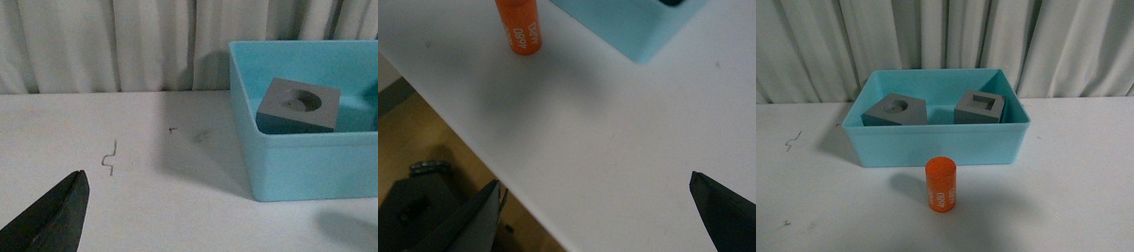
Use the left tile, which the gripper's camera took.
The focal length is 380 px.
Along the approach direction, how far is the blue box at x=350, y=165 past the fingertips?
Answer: The along-axis distance from the fingertips to the blue box at x=350, y=165 works out to 23.0 centimetres.
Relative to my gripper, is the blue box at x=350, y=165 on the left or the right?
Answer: To bring the tool in line with the blue box at x=350, y=165, nudge it right.
